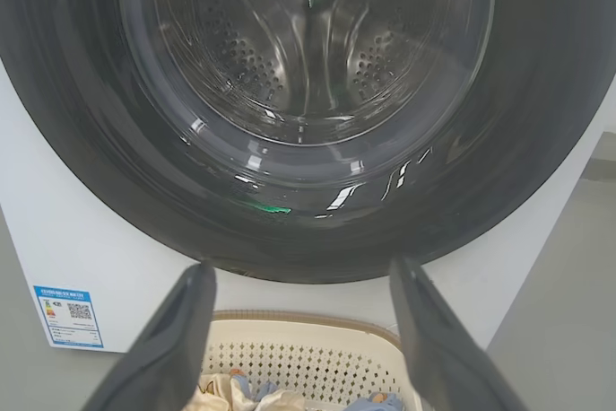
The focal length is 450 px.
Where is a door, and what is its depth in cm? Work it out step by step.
Location: (550, 104)
Edges: (11, 82), (610, 82)
Size in the image = 610 − 11 = 599 px
Real size ≈ 46.9 cm
Distance = focal length × real size / size in the image = 450 × 46.9 / 599 = 35.2 cm
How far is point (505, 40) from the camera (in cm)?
34.2
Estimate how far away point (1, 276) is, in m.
0.689
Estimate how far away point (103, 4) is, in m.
0.344
